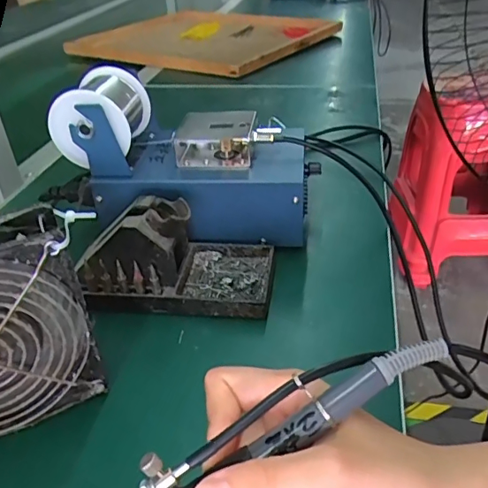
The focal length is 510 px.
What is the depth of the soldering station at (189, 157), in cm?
44.4
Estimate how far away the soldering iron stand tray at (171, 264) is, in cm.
39.6
